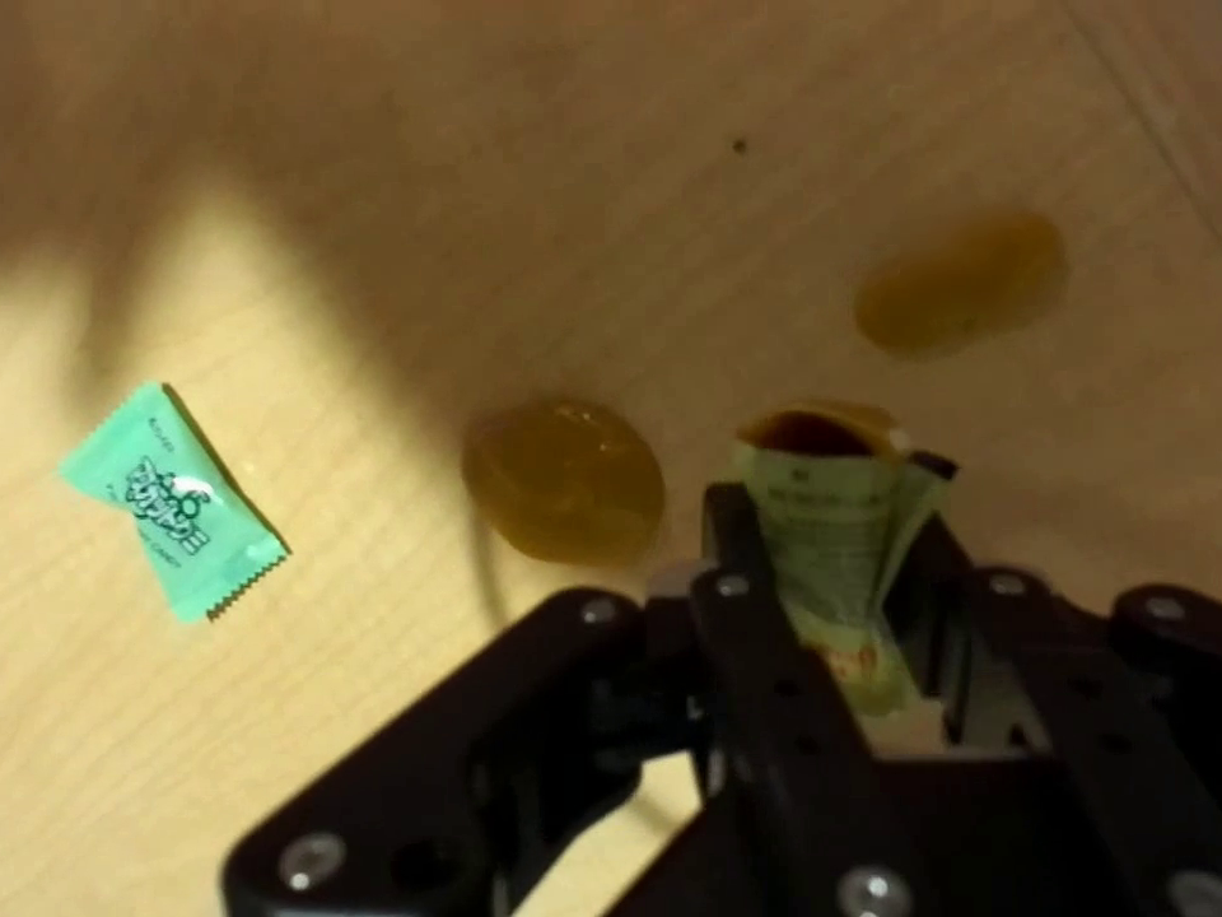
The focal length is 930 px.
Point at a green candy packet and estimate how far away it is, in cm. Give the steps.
Position in the image: (175, 504)
Endpoints: (106, 418), (246, 589)
Size in the image = √((246 − 106)² + (589 − 418)²) = 221 px
Real size ≈ 5.8 cm
Distance = focal length × real size / size in the image = 930 × 5.8 / 221 = 24.4 cm
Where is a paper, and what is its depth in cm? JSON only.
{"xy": [830, 562], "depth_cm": 15.1}
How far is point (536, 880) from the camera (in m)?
0.110
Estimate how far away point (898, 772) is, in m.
0.094
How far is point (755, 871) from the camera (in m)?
0.082
